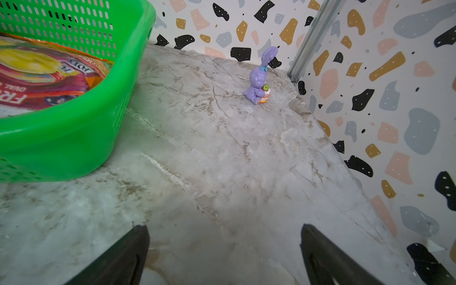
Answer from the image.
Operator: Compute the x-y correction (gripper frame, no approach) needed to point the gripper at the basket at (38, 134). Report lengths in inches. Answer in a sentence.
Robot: Correction is 3.5 inches to the left and 2.3 inches up.
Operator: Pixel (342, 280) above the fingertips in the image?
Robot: No.
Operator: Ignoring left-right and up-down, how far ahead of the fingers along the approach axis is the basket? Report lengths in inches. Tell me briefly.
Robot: Around 0.2 inches to go.
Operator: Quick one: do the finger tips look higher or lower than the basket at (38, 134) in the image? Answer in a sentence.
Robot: The finger tips are lower in the image.
